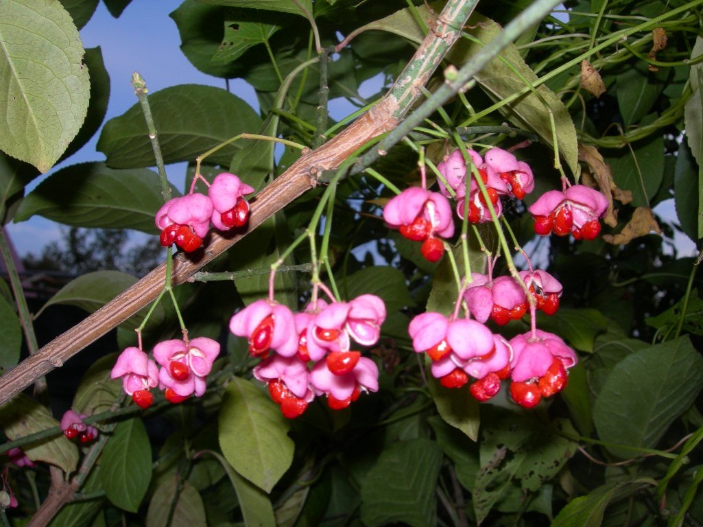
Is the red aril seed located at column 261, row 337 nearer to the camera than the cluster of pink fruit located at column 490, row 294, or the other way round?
The red aril seed is closest.
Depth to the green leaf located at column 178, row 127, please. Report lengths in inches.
11 inches.
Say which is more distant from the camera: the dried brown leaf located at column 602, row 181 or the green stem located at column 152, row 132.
The dried brown leaf lies farther out.
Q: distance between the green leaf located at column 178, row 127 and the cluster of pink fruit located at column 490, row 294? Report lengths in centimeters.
The distance is about 13 centimeters.
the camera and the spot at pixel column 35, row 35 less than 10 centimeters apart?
no
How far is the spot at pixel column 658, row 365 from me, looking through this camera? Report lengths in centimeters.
28 centimeters from the camera.
